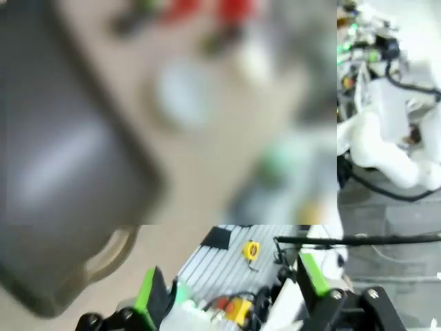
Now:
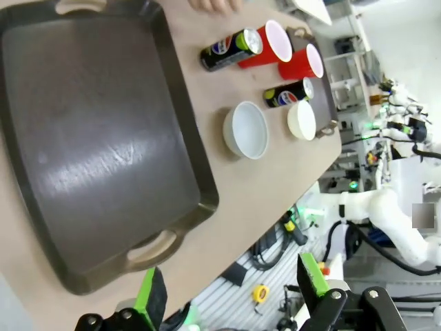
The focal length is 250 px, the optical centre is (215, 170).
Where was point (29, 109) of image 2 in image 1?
out of view
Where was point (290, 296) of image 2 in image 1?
[283, 248]
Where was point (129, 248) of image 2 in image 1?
[85, 260]
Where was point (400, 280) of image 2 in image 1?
[398, 200]
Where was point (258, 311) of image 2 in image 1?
[253, 268]
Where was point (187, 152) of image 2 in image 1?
[119, 139]
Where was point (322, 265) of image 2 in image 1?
[313, 205]
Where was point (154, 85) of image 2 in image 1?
[64, 80]
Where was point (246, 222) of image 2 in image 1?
[209, 192]
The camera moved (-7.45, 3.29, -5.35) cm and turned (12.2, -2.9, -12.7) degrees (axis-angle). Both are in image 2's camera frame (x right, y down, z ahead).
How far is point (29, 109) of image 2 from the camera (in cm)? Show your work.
In image 1: out of view, so can't triangulate
Depth ≈ 24.4 cm
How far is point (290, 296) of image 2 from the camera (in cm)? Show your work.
In image 1: (283, 248)
Lens distortion: too large to triangulate
Depth ≈ 84.1 cm
